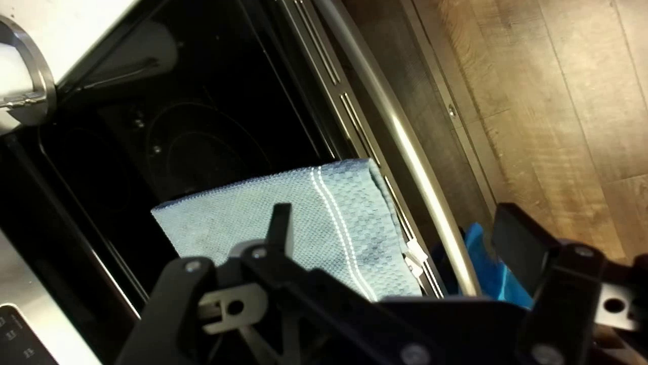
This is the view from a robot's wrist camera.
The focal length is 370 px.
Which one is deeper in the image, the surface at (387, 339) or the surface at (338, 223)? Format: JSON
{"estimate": "surface at (338, 223)"}
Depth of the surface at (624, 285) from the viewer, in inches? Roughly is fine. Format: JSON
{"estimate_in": 4}
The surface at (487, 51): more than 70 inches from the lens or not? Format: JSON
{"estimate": false}
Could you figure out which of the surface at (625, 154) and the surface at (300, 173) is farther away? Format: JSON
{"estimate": "surface at (625, 154)"}
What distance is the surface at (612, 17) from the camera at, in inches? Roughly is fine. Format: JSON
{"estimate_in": 36}
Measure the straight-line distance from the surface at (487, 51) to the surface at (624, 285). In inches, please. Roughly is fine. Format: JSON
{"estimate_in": 43}
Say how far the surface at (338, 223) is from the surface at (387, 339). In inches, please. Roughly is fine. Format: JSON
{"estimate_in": 14}
